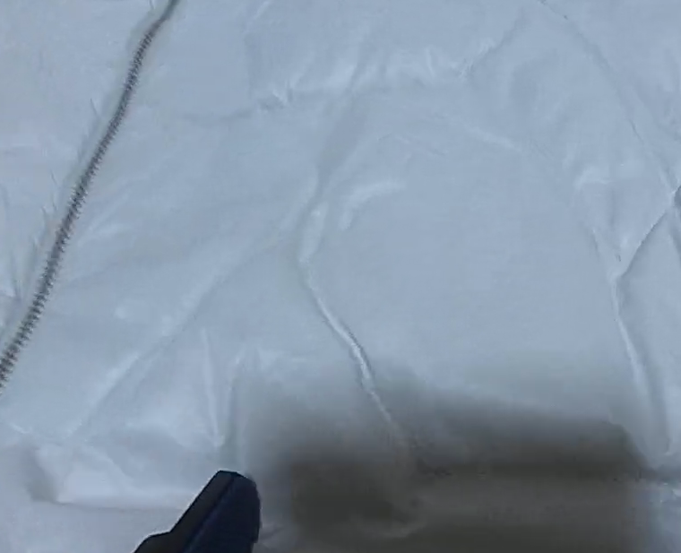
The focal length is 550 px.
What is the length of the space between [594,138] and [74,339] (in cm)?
16.8

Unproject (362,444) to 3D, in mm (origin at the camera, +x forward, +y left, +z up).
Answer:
(113, -4, -35)

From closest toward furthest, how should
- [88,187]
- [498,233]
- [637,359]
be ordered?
[637,359] < [498,233] < [88,187]

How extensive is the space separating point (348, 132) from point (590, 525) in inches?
5.30

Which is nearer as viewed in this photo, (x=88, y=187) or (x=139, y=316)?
(x=139, y=316)

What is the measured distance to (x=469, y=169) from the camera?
0.496 ft

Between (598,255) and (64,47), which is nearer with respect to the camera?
(598,255)

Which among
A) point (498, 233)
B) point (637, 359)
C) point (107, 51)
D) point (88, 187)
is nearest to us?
point (637, 359)

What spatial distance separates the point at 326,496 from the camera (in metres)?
0.109

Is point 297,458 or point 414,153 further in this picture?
point 414,153

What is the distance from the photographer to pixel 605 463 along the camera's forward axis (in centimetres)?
9.9

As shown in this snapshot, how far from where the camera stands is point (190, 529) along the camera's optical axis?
8.5cm

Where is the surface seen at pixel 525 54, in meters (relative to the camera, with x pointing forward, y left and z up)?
(0.176, -0.062, 0.081)

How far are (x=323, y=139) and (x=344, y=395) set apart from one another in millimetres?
90

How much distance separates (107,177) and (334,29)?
0.107m

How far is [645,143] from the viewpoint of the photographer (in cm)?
14.3

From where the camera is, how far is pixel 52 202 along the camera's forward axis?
7.85 inches

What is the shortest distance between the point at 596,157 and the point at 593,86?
3.5cm

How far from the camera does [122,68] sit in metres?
0.240

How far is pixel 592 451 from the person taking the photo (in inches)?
3.94

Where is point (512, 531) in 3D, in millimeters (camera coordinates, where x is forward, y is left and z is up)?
(96, -33, -51)

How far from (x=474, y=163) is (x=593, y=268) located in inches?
1.90

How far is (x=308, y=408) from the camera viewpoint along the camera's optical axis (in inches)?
4.69
